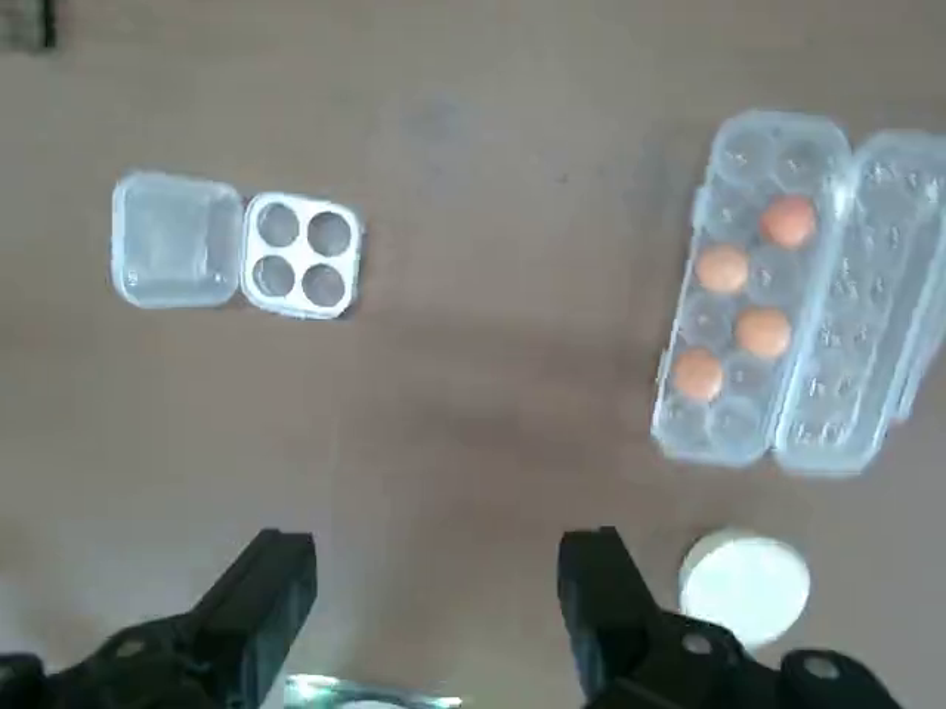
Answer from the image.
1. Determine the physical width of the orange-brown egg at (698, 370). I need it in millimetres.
43 mm
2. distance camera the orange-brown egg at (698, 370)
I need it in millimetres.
518 mm
